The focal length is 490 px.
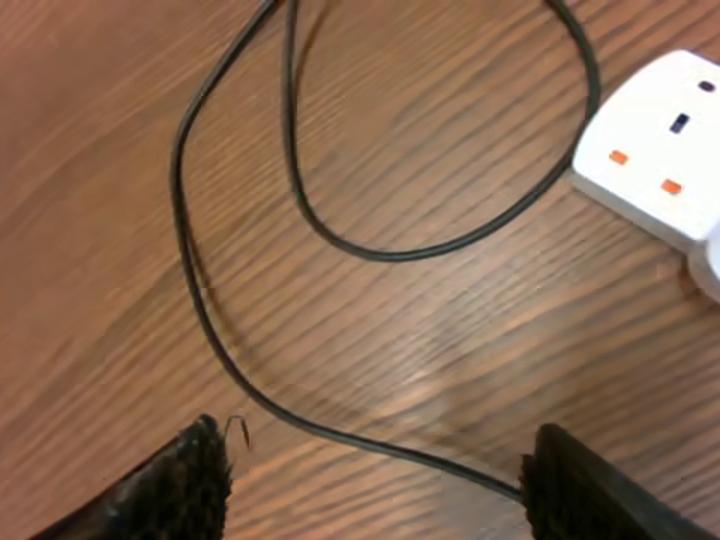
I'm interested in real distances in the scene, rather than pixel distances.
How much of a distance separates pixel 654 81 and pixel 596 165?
0.04 metres

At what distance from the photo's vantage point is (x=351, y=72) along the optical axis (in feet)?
0.84

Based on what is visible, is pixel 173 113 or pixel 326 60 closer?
pixel 326 60

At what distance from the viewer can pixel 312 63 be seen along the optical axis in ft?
0.87

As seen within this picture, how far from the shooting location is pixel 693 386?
189 millimetres

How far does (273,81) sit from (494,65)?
11.9 centimetres

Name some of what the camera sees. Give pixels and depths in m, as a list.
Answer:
- socket (663, 135): 0.180 m

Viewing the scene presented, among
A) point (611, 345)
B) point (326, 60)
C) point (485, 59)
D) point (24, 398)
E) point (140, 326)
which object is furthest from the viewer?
point (24, 398)

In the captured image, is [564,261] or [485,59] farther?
[485,59]

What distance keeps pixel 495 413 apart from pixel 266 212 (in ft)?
0.50

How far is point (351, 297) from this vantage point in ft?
0.79

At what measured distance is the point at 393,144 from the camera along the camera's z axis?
244 millimetres

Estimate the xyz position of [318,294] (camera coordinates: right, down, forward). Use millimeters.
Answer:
(-20, 12, 248)

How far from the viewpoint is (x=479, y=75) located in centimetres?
23.3

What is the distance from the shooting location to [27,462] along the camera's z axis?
0.978 feet

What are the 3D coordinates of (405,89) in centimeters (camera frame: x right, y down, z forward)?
(2.3, -9.1, 24.5)

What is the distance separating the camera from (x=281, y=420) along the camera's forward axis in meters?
0.25

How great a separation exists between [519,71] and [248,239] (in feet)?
0.53
